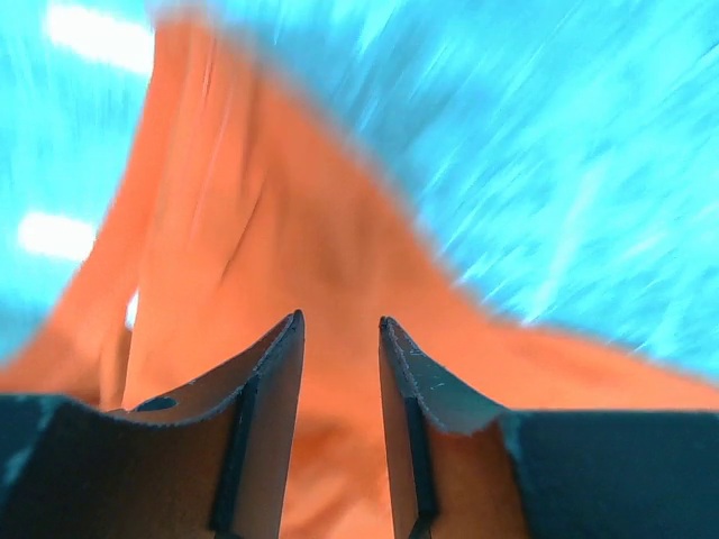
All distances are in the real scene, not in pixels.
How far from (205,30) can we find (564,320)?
0.817 ft

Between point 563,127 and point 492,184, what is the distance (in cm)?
4.6

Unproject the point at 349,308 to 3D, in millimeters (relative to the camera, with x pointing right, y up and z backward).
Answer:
(-4, -19, -232)

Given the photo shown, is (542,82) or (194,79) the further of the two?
(542,82)

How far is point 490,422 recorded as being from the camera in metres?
0.04

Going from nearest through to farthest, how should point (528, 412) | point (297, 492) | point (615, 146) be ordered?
point (528, 412) < point (615, 146) < point (297, 492)

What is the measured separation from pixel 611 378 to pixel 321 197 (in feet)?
0.80

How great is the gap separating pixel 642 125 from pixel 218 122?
0.719ft

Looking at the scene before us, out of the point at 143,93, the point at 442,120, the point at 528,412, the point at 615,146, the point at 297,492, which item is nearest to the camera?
the point at 528,412

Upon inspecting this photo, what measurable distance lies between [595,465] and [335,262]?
0.19m

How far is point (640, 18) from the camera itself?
212 mm

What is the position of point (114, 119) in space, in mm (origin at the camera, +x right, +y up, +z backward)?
(-97, 61, -172)

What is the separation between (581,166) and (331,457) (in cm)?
21.9

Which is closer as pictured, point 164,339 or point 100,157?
point 100,157

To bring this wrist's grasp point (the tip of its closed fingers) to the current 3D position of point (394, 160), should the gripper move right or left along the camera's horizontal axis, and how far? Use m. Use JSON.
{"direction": "right", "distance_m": 0.023}

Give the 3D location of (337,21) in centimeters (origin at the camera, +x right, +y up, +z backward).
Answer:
(-0.8, 10.3, -18.0)

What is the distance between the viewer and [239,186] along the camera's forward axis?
19.5 centimetres

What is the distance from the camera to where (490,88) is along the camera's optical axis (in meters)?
0.21

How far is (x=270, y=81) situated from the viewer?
182mm

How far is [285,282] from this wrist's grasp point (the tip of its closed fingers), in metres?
0.07

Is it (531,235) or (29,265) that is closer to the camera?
(29,265)

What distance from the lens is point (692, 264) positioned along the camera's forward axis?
284 millimetres

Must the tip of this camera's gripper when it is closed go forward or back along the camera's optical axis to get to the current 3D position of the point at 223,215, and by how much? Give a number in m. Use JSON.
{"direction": "forward", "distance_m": 0.048}

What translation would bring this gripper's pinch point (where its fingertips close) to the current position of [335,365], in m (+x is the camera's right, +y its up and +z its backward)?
(-0.007, -0.034, -0.093)

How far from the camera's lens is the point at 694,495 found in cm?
3.0

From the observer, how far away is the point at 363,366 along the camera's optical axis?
24.7 cm

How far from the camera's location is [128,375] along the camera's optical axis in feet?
0.70
